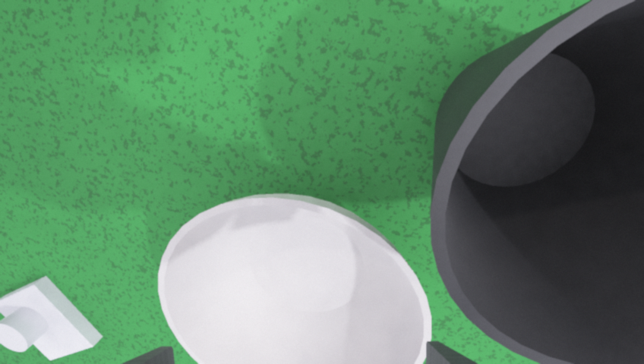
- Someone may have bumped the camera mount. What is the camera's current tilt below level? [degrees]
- About 65°
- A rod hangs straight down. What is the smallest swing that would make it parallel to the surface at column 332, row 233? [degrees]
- About 85°
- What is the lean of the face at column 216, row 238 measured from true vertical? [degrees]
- About 34°
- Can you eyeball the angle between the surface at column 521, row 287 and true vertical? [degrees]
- About 10°
